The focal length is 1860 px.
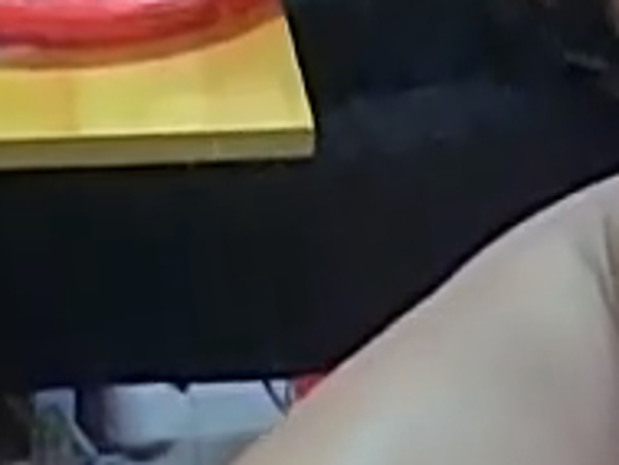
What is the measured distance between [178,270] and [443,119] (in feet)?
0.529

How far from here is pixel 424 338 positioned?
1.159 feet

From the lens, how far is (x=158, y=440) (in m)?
1.386

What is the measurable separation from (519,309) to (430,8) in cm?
53.1

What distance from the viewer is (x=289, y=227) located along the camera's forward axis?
36.86 inches

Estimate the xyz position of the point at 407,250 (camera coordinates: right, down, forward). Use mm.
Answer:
(51, 9, 979)

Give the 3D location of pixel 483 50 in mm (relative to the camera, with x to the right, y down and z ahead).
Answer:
(82, -86, 884)

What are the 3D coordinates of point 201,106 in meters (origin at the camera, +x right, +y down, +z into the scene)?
(-0.052, -0.060, 0.885)

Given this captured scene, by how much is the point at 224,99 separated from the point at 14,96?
0.104 m

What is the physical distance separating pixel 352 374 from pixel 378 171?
556mm

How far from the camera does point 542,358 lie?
1.120ft

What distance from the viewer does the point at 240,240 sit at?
93.7 centimetres

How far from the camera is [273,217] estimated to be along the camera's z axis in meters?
0.927

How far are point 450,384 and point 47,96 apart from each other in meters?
0.537

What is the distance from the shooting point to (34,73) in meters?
0.845

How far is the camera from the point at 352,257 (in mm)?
967

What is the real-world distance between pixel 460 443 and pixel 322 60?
0.570 m

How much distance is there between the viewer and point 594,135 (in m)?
0.919
